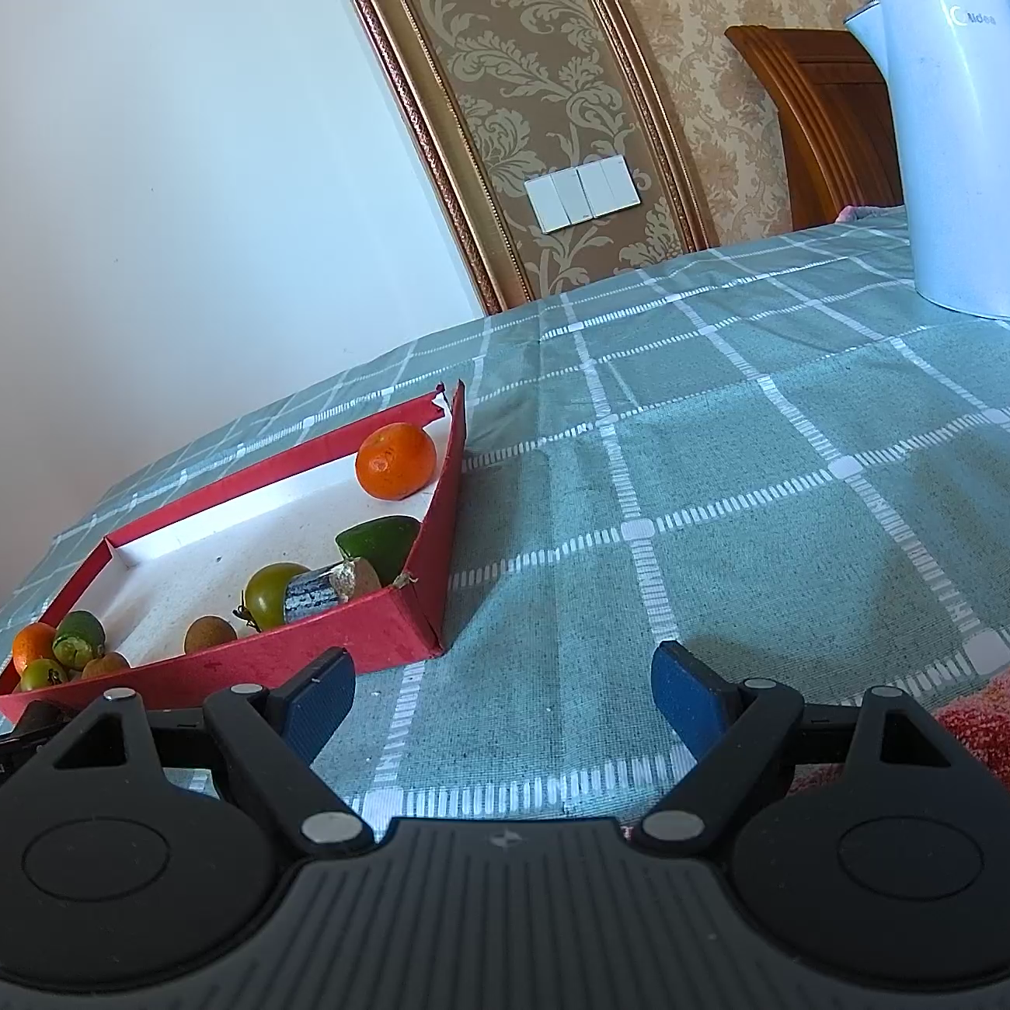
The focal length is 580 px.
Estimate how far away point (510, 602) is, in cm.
21.7
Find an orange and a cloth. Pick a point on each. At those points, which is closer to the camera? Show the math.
Orange: pixel (395, 461), depth ≈ 30.5 cm
Cloth: pixel (792, 468), depth ≈ 22.0 cm
Compare the depths: 22.0 < 30.5
Answer: cloth
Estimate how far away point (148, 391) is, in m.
0.859
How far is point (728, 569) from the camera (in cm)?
18.8
